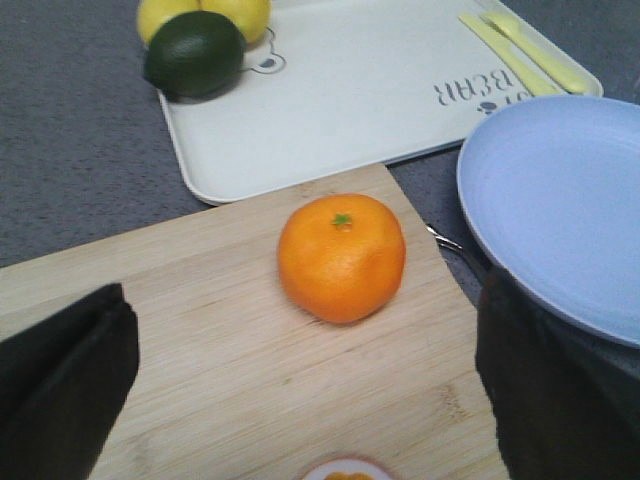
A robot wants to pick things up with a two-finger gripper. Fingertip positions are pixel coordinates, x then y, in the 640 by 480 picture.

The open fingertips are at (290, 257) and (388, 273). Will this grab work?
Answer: No

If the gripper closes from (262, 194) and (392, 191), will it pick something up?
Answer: No

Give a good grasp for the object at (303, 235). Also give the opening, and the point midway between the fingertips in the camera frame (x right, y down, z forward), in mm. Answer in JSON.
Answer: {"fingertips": [[261, 256], [417, 274]], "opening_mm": 90, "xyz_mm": [10, 27, 281]}

